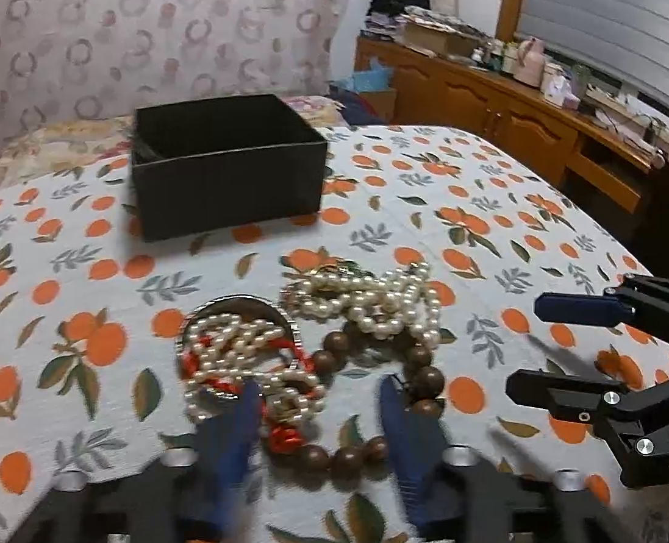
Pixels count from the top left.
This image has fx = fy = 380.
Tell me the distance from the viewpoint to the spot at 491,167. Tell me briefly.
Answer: Close to 40.3 cm.
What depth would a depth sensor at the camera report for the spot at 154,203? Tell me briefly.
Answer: Looks like 20.9 cm.
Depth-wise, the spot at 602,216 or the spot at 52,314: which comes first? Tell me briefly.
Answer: The spot at 52,314 is the nearer one.
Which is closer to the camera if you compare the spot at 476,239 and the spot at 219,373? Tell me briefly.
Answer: the spot at 219,373
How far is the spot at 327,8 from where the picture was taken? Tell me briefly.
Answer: I'd estimate 180.5 cm.
